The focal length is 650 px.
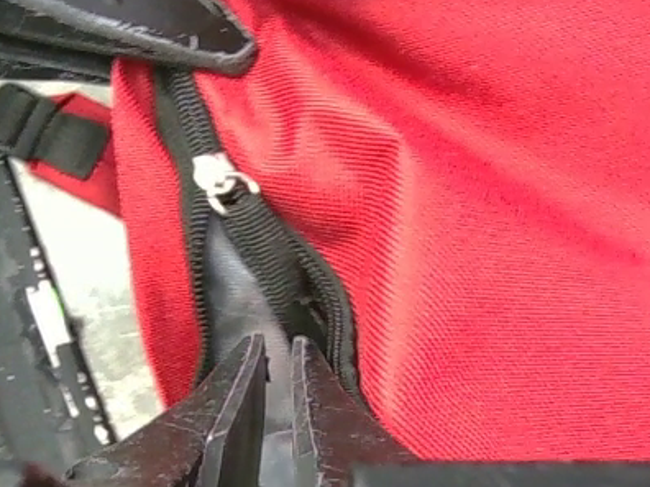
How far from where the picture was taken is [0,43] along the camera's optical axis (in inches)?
5.94

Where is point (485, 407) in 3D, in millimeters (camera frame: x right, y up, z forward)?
(37, -38, 150)

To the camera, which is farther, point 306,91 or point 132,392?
point 132,392

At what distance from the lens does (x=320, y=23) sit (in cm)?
16.9

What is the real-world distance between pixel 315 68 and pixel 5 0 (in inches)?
2.82

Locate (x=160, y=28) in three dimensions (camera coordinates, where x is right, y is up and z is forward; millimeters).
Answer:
(-41, 53, 159)

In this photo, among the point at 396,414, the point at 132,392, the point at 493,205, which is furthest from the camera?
the point at 132,392

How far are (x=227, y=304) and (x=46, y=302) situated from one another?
0.511ft

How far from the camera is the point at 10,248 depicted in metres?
0.284

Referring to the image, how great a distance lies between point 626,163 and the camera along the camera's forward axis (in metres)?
0.183

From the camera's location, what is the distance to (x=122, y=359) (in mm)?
265

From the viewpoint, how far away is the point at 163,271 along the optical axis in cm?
15.8

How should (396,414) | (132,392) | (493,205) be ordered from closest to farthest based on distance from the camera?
1. (396,414)
2. (493,205)
3. (132,392)

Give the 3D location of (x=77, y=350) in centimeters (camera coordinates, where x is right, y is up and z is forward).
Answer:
(-10.5, -4.5, 26.8)

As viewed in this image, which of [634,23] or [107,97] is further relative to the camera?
[107,97]

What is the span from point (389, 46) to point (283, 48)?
1.07 inches

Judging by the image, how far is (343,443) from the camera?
85 millimetres

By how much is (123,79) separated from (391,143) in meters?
0.067

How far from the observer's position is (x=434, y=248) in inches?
6.00

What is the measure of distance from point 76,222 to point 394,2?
0.182 meters

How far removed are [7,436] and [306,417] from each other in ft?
0.709

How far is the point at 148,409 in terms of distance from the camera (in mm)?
258

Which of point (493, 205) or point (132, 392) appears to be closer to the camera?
point (493, 205)
